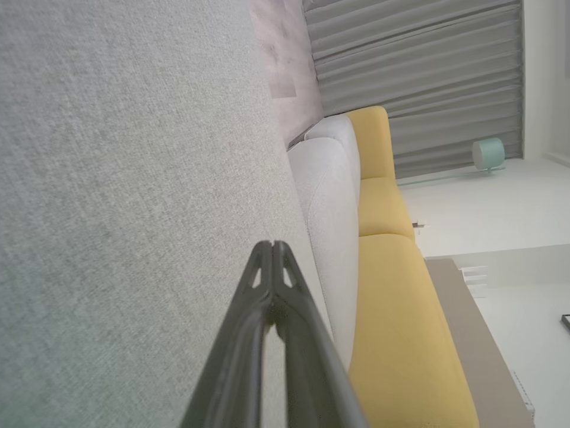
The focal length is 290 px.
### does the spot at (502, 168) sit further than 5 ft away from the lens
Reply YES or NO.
YES

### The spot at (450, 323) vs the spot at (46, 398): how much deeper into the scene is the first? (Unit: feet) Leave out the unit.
4.3

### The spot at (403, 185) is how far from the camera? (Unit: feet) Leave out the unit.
11.4

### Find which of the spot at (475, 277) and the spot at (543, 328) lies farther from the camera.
spot at (475, 277)

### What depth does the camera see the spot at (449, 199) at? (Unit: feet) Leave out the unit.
9.2

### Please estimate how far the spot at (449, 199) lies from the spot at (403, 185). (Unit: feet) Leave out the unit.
2.4

